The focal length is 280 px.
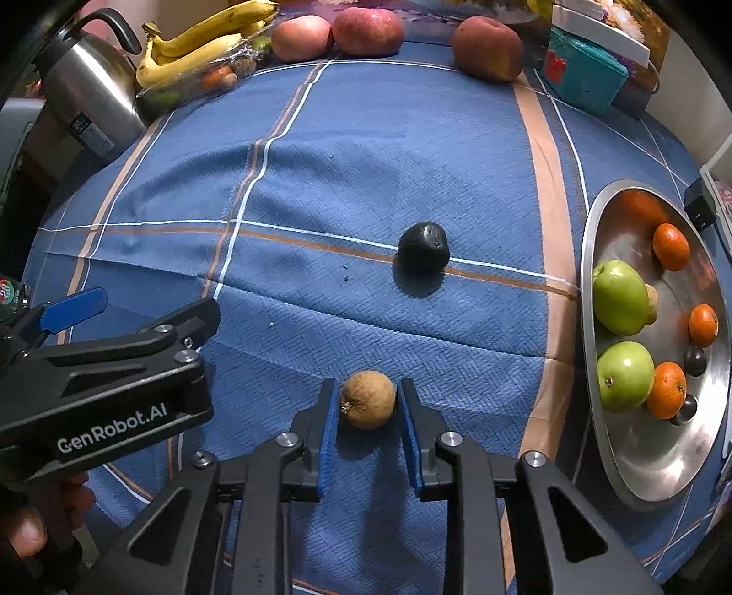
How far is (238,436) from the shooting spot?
13.4cm

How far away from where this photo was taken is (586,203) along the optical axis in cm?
14.3

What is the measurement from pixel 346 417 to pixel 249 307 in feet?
0.273

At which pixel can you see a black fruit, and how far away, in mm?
(422, 249), 133 mm

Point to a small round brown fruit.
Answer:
(368, 399)

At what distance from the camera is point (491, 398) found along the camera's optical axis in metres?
0.127

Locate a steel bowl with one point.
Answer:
(659, 462)

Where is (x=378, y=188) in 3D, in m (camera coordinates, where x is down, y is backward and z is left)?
(-0.078, -0.160, -0.008)

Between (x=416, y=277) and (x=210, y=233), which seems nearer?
(x=416, y=277)

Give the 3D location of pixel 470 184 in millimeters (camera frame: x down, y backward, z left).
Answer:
(-81, -152, -65)

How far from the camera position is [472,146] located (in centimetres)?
15.9

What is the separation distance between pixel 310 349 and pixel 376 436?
2.18 inches

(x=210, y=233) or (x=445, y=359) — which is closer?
(x=445, y=359)

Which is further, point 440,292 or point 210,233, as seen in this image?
point 210,233

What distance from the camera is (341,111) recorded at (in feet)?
0.599

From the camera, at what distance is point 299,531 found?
11.7 centimetres

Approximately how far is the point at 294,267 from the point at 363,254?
39 millimetres

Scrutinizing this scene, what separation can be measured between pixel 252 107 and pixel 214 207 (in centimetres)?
12.7

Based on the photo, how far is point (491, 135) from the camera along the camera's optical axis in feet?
0.529

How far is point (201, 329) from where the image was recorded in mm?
104
